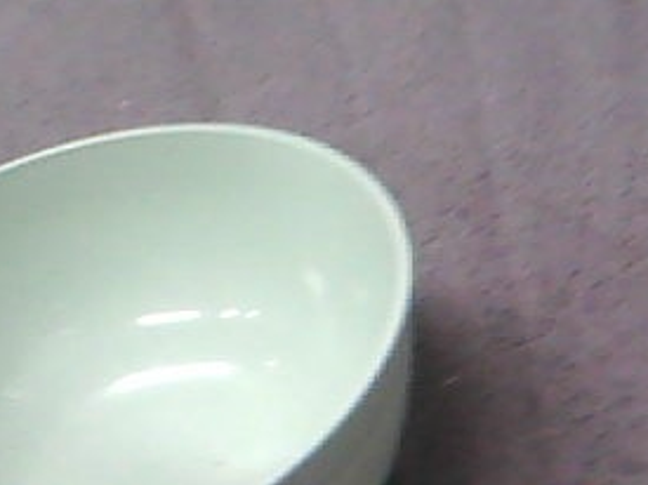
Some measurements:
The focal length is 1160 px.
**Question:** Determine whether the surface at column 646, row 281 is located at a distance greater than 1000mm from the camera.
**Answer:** No.

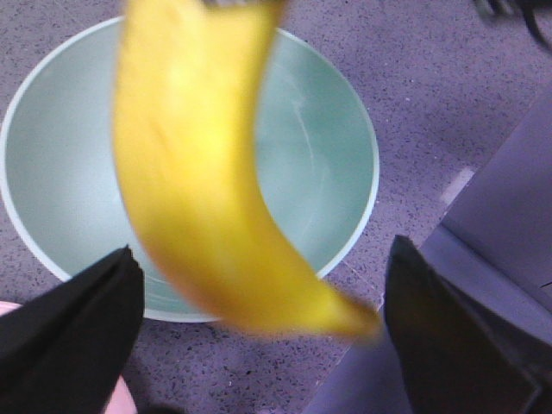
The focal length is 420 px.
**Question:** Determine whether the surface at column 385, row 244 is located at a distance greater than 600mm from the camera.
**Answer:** No.

